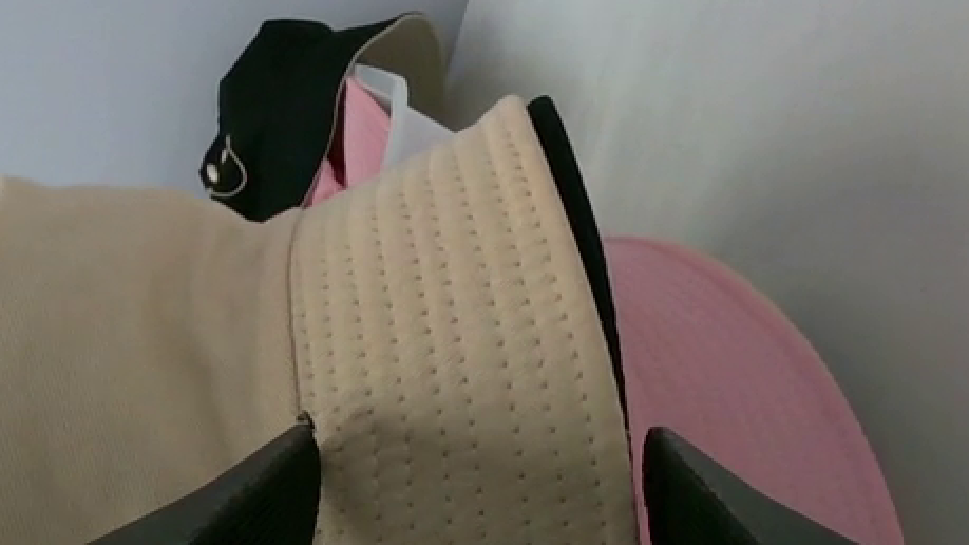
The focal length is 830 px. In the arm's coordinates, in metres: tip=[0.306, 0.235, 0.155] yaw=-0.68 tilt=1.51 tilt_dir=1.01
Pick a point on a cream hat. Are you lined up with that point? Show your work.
Cream hat: at (43, 364)
Spot straight below the gripper: (484, 432)
Error right in the picture ≈ -0.031 m
Error up in the picture ≈ 0.012 m
Picture right, in the arm's axes = (cos(yaw), sin(yaw)) = (cos(-0.68), sin(-0.68)) = (0.778, -0.629)
Picture up, in the arm's axes = (-sin(yaw), cos(yaw)) = (0.629, 0.778)
Move = error right * picture right + error up * picture up = -0.031 * (0.778, -0.629) + 0.012 * (0.629, 0.778) = (-0.017, 0.029) m
Target = tip + move = (0.306, 0.235) + (-0.017, 0.029) = (0.289, 0.264) m
Distance to move = sqrt((-0.017)^2 + 0.029^2) = 0.034 m
Lined up (within 0.02 m)? 0.034 >= 0.02, so no
